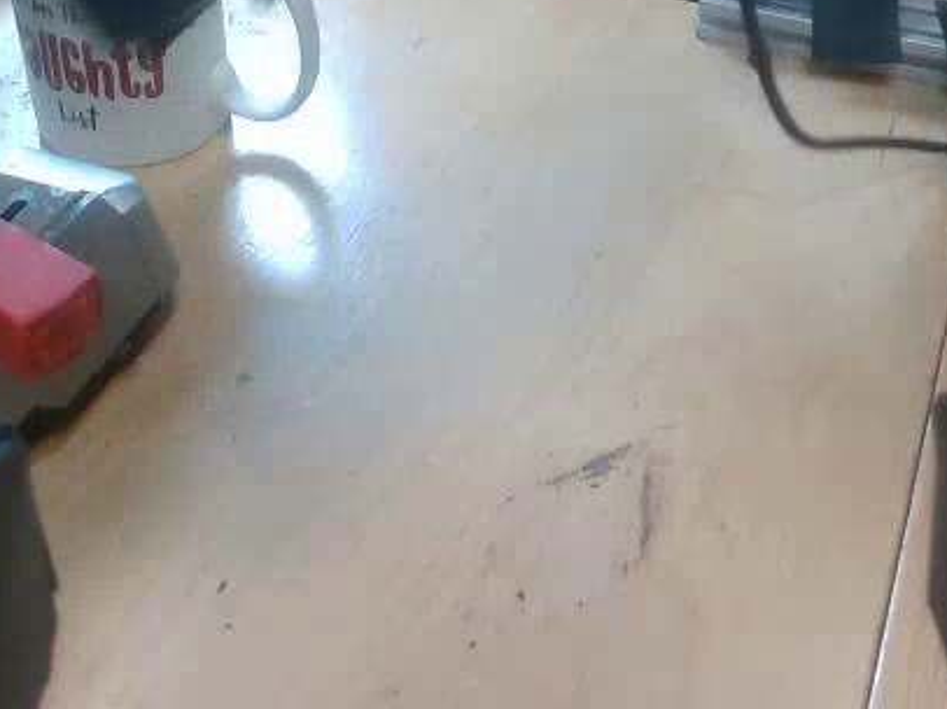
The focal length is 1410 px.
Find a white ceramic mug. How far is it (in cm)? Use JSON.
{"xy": [145, 101], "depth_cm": 55.3}
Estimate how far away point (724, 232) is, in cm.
53.9
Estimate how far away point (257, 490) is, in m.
0.433
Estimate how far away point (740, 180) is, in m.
0.567
